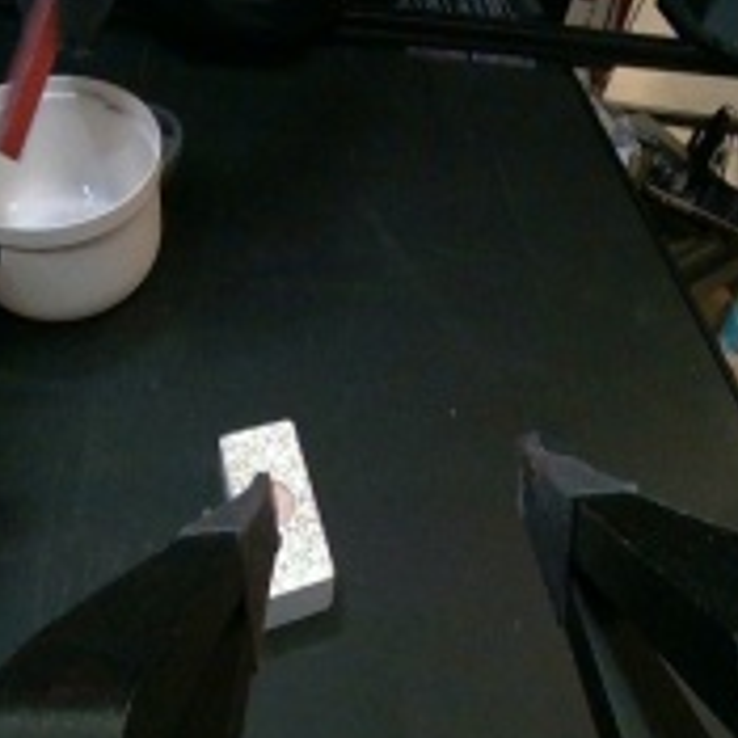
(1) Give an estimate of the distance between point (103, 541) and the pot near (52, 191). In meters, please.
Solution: About 0.19 m.
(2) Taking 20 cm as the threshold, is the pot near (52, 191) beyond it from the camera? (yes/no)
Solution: Yes.
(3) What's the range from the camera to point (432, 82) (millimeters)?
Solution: Somewhere near 571 mm.
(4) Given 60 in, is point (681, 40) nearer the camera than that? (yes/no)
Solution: Yes.
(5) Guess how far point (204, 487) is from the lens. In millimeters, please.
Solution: Close to 326 mm.
